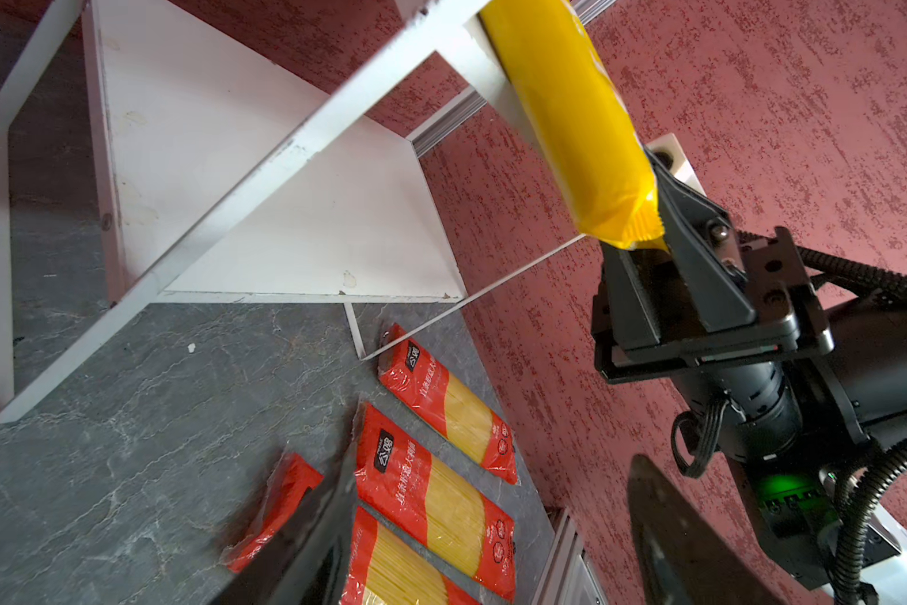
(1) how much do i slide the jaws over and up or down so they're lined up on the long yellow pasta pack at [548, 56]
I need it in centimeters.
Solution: right: 2.0 and up: 8.6
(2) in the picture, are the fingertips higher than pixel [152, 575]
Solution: yes
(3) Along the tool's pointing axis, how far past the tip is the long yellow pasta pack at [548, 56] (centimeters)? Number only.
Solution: 7.6
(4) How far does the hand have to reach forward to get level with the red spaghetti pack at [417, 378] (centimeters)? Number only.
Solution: 32.4
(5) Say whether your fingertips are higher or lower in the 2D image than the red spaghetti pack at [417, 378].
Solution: lower
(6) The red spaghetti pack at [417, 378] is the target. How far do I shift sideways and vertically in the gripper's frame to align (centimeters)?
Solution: left: 9.2 and down: 26.9
